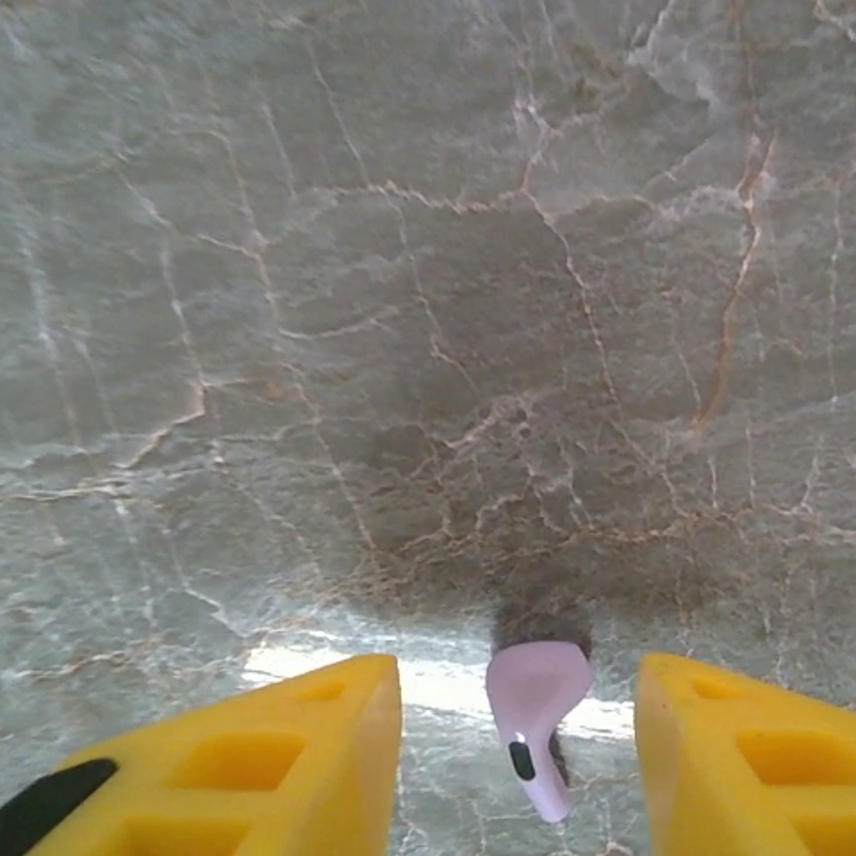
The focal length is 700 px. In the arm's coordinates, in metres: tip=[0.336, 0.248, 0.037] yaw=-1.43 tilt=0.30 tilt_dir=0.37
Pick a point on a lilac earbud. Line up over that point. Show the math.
Lilac earbud: pixel (537, 682)
Going straight down, the gripper lands at: (526, 620)
Error right in the image ≈ 0.002 m
Error up in the image ≈ -0.006 m
Image right, in the arm's axes = (cos(yaw), sin(yaw)) = (cos(-1.43), sin(-1.43)) = (0.140, -0.990)
Image up, in the arm's axes = (-sin(yaw), cos(yaw)) = (0.990, 0.140)
Move = error right × image right + error up × image up = 0.002 × (0.140, -0.990) + (-0.006) × (0.990, 0.140) = (-0.006, -0.003) m
New position = tip + move = (0.336, 0.248) + (-0.006, -0.003) = (0.330, 0.245) m
Length of the move = √((-0.006)² + (-0.003)²) = 0.007 m
Lined up before moving (within 0.02 m)? 0.007 < 0.02, so yes
